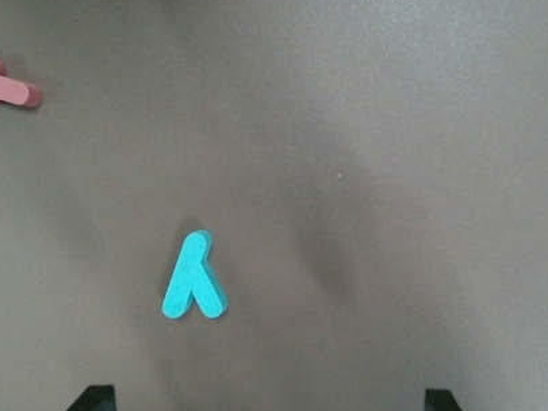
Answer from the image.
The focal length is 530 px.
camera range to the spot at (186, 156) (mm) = 202
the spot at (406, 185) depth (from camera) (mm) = 190
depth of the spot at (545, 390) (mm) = 191
